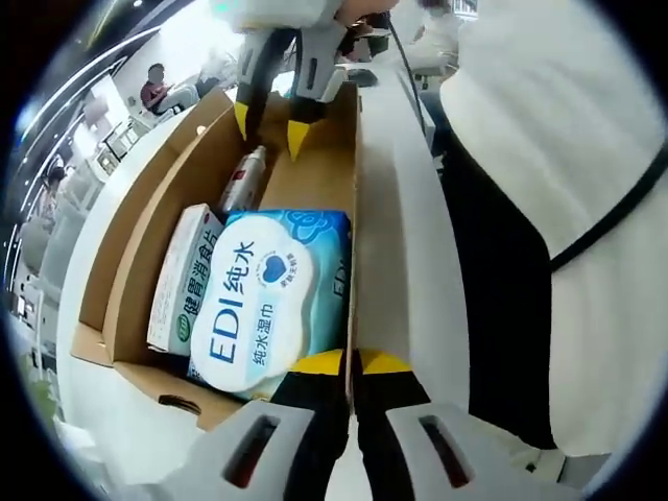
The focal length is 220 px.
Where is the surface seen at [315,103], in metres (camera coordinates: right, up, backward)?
(-0.023, 0.114, -0.139)

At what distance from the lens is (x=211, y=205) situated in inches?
7.44

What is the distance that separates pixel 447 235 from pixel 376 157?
0.129 metres

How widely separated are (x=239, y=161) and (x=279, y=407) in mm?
259

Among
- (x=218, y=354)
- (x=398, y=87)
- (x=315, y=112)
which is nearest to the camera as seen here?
(x=218, y=354)

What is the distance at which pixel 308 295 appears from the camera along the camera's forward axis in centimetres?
11.6

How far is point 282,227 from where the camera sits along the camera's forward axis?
13.6 cm

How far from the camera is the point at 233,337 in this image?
105 mm

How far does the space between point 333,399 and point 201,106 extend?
0.338m

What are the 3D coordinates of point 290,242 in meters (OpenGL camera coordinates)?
(-0.033, 0.007, -0.129)

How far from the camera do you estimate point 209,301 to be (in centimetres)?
11.5

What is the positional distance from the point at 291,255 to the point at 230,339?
0.061m

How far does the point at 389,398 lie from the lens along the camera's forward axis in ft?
0.216

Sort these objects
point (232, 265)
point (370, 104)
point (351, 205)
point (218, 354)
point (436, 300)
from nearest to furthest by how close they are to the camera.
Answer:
point (218, 354) → point (232, 265) → point (436, 300) → point (351, 205) → point (370, 104)

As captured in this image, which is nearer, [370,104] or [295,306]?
[295,306]

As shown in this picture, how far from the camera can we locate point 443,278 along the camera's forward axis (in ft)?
0.572

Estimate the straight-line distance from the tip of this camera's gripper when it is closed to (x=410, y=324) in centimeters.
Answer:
6.5

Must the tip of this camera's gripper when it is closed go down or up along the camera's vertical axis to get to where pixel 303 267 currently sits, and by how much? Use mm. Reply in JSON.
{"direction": "up", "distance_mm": 43}

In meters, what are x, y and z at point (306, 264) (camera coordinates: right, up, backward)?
(-0.022, -0.006, -0.122)

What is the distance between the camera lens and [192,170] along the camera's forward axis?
0.159 meters

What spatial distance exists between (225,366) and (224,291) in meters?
0.044

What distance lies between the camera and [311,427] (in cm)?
5.1

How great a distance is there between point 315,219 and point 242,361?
0.324 ft

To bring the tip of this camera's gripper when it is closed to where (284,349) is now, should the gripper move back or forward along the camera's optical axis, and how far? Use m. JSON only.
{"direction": "back", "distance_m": 0.022}

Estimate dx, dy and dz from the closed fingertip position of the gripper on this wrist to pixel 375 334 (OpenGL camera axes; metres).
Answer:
(0.025, -0.010, -0.036)

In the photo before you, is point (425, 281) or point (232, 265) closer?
point (232, 265)
